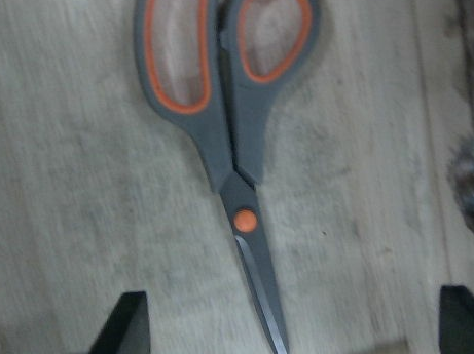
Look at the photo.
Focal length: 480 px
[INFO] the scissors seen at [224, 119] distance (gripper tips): 7.9 centimeters
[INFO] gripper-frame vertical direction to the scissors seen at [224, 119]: up
